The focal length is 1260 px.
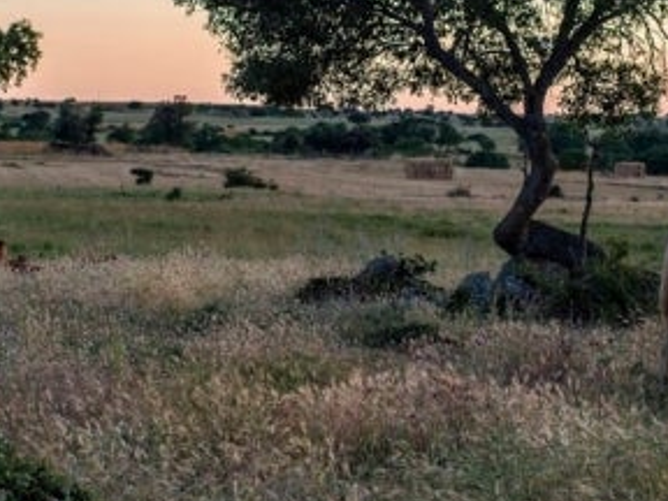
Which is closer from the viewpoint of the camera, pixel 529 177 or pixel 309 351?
pixel 309 351

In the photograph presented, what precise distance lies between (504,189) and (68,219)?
36190 mm

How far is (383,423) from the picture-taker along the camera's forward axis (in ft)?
29.1

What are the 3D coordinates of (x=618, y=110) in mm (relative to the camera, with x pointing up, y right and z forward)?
(2716, 5493, 24291)

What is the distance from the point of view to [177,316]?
642 inches

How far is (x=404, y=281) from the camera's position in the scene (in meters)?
20.0

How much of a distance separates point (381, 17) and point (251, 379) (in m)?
13.5

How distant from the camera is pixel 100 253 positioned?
29.8 metres

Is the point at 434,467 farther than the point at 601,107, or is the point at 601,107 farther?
the point at 601,107

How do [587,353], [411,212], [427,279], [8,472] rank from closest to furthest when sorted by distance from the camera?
[8,472], [587,353], [427,279], [411,212]

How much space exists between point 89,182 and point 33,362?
5828 centimetres

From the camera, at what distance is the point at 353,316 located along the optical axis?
52.5 feet

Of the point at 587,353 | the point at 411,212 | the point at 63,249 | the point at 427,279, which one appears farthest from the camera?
the point at 411,212

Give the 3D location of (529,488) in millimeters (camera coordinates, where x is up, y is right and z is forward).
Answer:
(-1317, 1092, 7150)

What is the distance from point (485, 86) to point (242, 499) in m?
16.8

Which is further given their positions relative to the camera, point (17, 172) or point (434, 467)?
point (17, 172)

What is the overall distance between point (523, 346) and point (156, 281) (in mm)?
7039

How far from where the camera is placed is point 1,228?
40800 millimetres

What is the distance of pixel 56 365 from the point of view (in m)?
11.2

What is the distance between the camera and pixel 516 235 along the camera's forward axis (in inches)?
865

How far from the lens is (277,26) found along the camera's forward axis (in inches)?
892

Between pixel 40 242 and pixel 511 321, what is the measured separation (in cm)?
2350

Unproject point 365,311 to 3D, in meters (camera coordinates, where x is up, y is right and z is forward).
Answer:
(-0.78, 0.40, 16.41)
